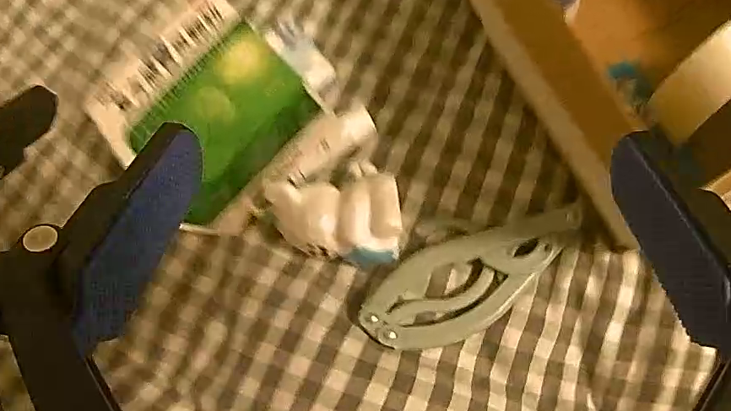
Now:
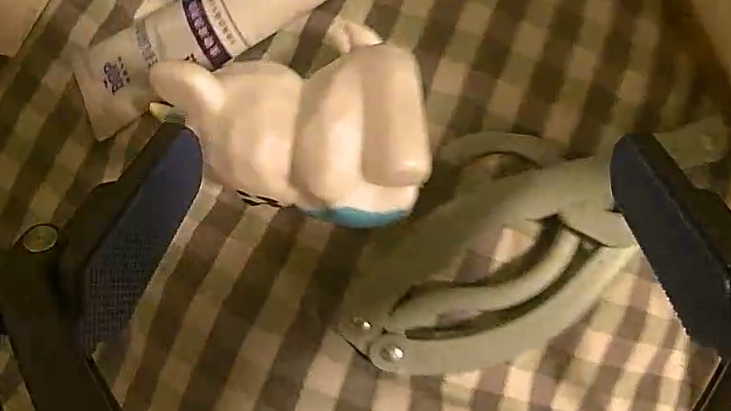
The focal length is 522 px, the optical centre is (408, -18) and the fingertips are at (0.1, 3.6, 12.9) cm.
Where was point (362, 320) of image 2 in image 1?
[372, 316]
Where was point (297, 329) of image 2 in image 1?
[335, 324]
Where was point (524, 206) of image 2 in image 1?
[461, 254]
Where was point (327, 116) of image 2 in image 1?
[352, 202]
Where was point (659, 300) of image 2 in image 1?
[552, 311]
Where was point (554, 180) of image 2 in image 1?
[476, 239]
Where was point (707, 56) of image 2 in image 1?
[570, 169]
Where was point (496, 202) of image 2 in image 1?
[445, 252]
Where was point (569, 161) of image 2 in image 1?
[485, 230]
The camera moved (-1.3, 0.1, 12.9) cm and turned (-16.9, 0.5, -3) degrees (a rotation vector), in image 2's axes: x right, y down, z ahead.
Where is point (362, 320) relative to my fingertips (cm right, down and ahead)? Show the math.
Match in image 1: (372, 316)
Lens distortion: too large to triangulate
Depth by eye ≈ 11.3 cm
Right of the camera ≈ -1.2 cm
Down from the camera ≈ 8.7 cm
Offset = (right, down, depth) - fingertips = (-1.2, 8.7, 11.3) - (0.1, 3.6, 12.9) = (-1.3, 5.1, -1.6) cm
Between the fingers? no
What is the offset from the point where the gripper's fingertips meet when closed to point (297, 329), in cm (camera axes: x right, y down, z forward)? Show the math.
Match in image 1: (335, 324)
Lens distortion: too large to triangulate
Depth by eye ≈ 11.1 cm
Right of the camera ≈ -2.9 cm
Down from the camera ≈ 9.0 cm
Offset = (right, down, depth) - fingertips = (-2.9, 9.0, 11.1) - (0.1, 3.6, 12.9) = (-3.0, 5.4, -1.8) cm
Between the fingers? no
